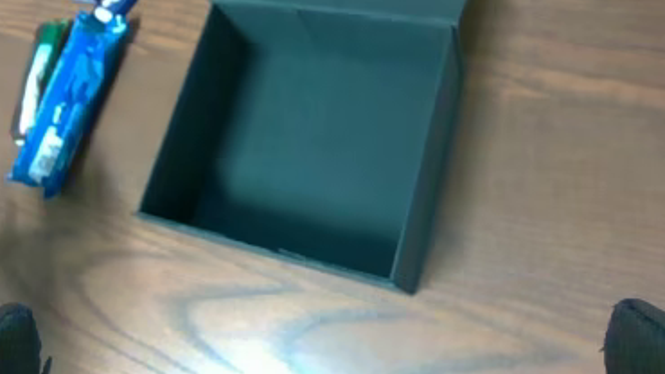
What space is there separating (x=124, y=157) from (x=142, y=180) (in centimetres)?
3.2

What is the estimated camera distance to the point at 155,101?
54.0 cm

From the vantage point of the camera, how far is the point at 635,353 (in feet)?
0.29

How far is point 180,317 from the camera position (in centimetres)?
47.9

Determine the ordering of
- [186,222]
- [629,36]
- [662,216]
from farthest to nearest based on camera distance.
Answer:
[186,222] > [629,36] > [662,216]

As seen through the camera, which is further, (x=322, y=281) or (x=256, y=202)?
(x=256, y=202)

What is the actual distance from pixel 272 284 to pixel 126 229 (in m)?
0.15

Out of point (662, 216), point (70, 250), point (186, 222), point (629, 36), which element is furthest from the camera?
point (70, 250)

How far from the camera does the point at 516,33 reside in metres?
0.46

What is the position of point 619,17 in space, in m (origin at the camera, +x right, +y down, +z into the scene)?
(0.221, -0.131, 0.444)

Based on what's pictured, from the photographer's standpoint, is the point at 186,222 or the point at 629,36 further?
the point at 186,222

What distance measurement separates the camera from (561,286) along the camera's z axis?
40.9cm

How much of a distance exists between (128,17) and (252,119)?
192 mm

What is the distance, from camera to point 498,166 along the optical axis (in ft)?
1.45

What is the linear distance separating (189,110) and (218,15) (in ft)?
0.26

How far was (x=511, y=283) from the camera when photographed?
0.42 meters

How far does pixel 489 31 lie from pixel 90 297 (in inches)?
15.94

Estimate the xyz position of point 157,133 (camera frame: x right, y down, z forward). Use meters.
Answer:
(-0.161, -0.049, 0.530)

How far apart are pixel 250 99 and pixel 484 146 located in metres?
0.20

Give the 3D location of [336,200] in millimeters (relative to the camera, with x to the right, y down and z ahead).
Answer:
(3, 10, 468)

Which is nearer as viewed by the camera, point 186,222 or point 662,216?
point 662,216

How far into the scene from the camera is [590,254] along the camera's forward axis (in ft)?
1.34

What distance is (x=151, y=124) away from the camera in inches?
21.04
